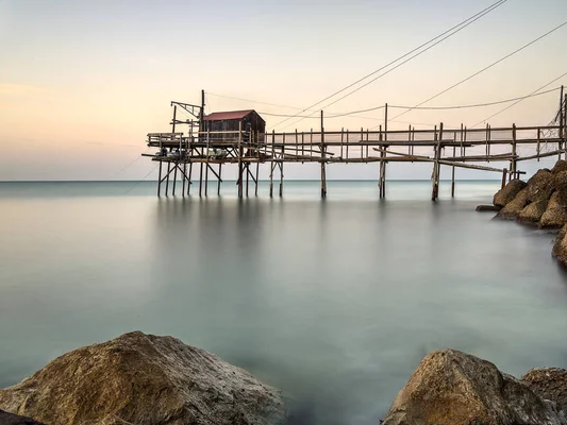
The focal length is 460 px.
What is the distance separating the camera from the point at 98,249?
51.1 ft

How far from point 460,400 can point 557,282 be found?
757 cm

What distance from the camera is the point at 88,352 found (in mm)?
3208

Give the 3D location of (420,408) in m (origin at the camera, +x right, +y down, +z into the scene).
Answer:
(0.95, 1.36, 3.15)

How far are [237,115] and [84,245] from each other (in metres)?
21.6

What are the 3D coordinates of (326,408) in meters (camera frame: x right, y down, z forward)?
(0.42, 1.92, 4.45)

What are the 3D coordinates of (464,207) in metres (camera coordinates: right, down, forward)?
(12.03, -0.32, 30.17)

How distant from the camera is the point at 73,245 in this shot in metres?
16.3

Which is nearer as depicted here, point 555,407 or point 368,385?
point 555,407

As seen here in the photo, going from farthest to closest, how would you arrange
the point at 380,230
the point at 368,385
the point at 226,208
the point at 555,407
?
1. the point at 226,208
2. the point at 380,230
3. the point at 368,385
4. the point at 555,407

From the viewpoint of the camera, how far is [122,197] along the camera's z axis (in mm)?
58626

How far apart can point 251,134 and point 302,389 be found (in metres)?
29.8

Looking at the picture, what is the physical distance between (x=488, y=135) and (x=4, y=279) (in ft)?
87.2

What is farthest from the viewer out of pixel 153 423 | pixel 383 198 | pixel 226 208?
pixel 383 198

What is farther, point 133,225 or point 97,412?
point 133,225

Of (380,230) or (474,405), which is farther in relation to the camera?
(380,230)

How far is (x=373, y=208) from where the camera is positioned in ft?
104

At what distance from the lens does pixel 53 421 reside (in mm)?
2855

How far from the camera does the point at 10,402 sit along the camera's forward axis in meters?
3.06

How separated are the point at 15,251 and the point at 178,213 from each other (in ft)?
40.6

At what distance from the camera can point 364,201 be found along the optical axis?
4205 centimetres

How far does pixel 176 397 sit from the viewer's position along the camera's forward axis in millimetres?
2969

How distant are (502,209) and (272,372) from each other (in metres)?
18.1
